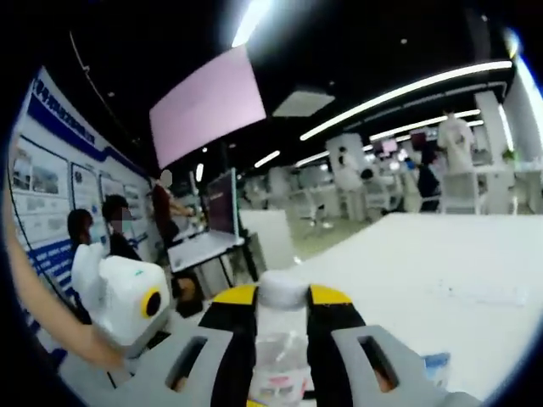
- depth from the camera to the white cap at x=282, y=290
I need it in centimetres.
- Roughly 10.0 centimetres.
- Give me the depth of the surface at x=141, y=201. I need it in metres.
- I'd say 3.347 metres.
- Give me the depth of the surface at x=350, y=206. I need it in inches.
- 137.1 inches.
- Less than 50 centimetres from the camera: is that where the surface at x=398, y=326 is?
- yep
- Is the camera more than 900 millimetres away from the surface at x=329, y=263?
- nope
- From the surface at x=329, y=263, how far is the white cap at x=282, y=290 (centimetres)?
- About 54.6 centimetres.
